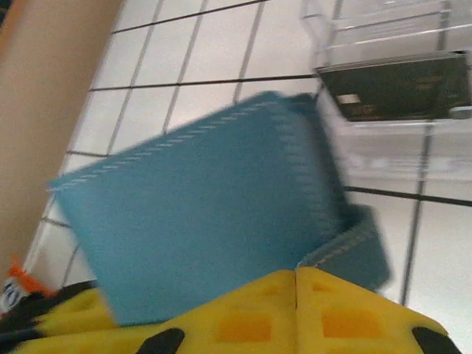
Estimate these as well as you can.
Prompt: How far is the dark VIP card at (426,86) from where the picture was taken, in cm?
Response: 21.7

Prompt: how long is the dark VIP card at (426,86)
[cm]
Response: 8.7

